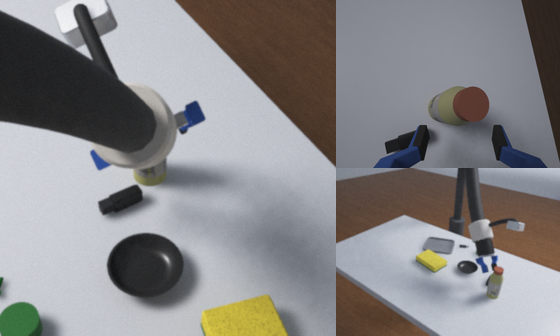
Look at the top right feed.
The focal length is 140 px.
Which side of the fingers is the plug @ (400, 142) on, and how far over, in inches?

Looks like 2.9in to the left.

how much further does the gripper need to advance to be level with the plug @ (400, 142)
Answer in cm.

2.1cm ahead.

